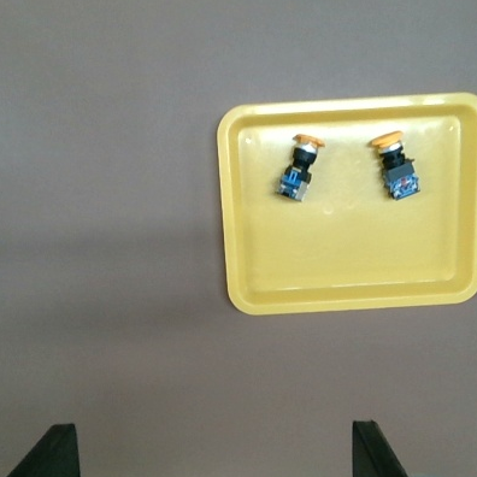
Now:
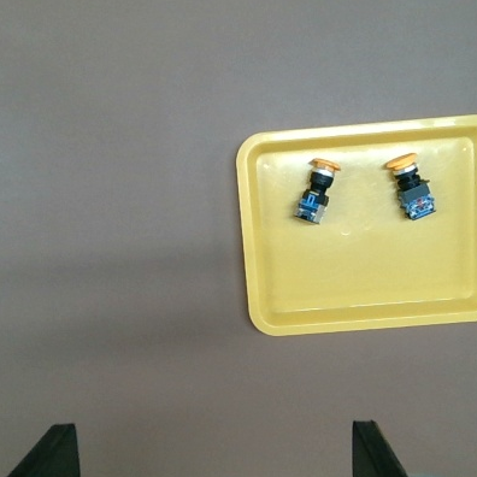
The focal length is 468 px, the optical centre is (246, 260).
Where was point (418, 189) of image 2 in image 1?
[403, 168]
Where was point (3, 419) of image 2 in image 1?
out of view
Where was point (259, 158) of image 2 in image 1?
[241, 132]
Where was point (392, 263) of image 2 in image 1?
[374, 243]
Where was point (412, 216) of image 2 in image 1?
[396, 195]
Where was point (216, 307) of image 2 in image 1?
[194, 285]
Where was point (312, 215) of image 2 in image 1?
[294, 192]
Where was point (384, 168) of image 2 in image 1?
[369, 145]
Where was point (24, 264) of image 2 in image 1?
out of view
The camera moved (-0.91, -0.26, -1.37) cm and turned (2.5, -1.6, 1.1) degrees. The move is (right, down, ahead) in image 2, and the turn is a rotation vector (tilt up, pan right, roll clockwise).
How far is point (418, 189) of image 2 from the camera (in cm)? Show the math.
In image 1: (403, 168)
Lens distortion: small
Without the rotation = (403, 168) rotated by (-2.5, 1.6, -1.1) degrees = (415, 185)
Disparity in y = 185 - 189 = -4 px, too small to triangulate
Depth by eye ≈ 57.7 cm
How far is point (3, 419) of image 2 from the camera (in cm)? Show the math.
In image 1: out of view, so can't triangulate
Depth by eye ≈ 67.7 cm
